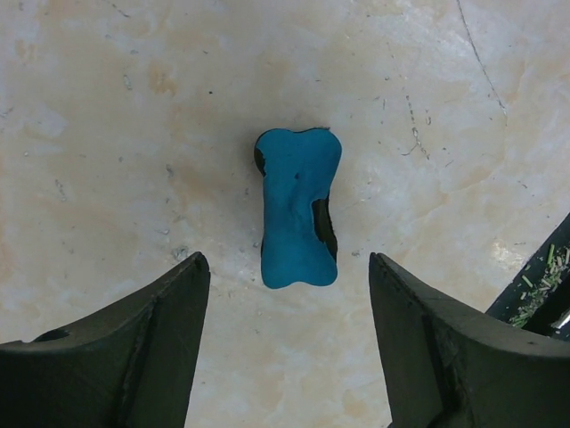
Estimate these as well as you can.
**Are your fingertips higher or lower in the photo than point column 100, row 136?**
lower

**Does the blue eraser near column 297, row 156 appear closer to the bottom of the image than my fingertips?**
no

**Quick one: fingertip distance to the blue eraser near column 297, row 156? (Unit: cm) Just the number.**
4.6

